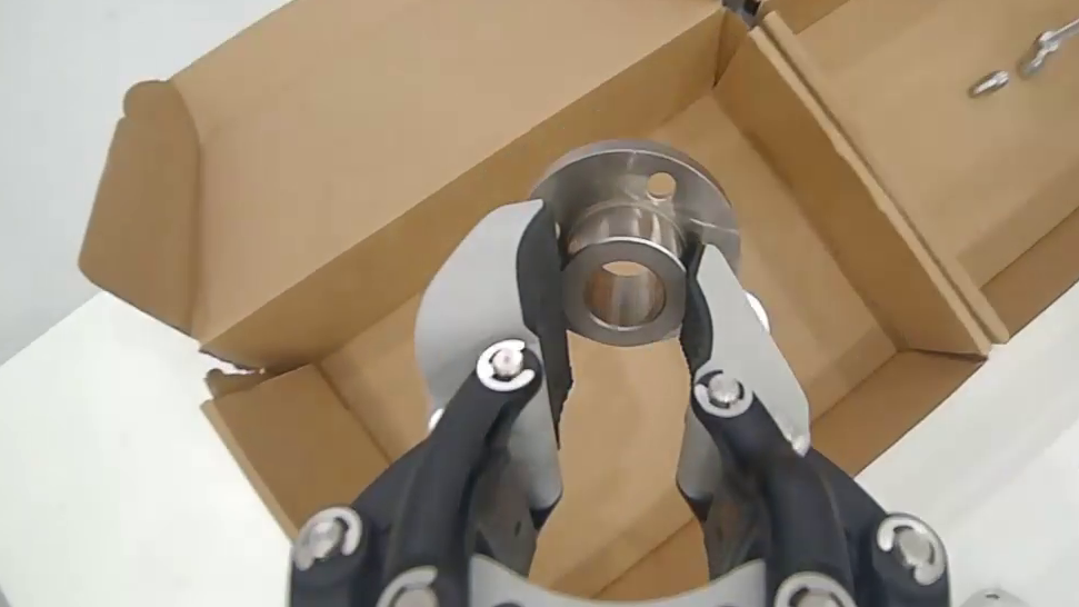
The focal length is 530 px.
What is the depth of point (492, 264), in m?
0.09
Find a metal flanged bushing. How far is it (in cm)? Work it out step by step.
Location: (632, 206)
Opposite edges: (616, 142), (668, 335)
Size in pixels = sqrt((668 - 616)^2 + (335 - 142)^2) = 200 px
True size: about 4.8 cm
Distance = focal length * true size / size in pixels = 530 * 4.8 / 200 = 12.7 cm
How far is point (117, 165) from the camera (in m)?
0.28
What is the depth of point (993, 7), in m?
0.35
